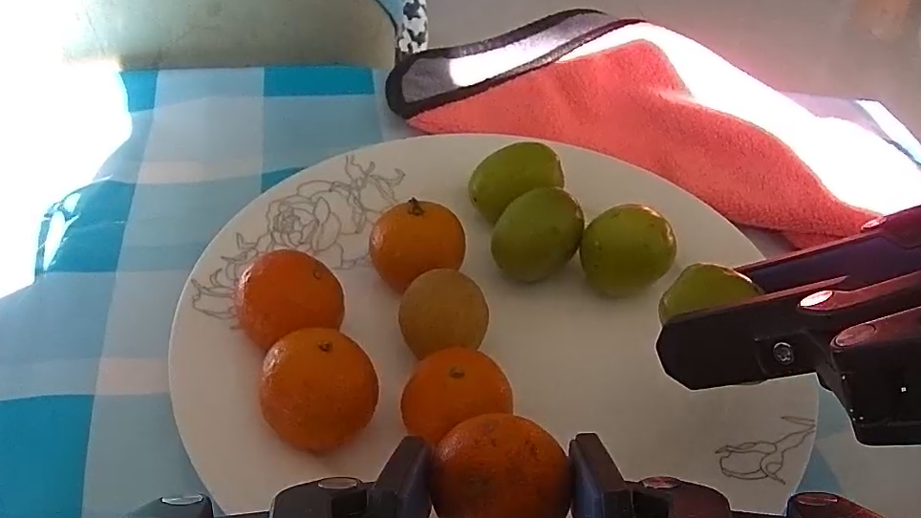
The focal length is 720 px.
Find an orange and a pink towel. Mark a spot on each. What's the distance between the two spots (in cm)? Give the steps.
Orange: at (315, 373), depth ≈ 17.7 cm
Pink towel: at (645, 97), depth ≈ 31.8 cm
Offset across the image ≈ 15.6 cm
Depth offset = 31.8 − 17.7 = 14.1 cm
Straight-line distance = √(offset across the image² + depth offset²) = √(15.6² + 14.1²) = 21.0 cm
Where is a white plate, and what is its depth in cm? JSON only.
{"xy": [576, 356], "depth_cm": 22.4}
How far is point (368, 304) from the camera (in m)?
0.23
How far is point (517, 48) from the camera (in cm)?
34.4
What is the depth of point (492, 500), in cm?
13.3
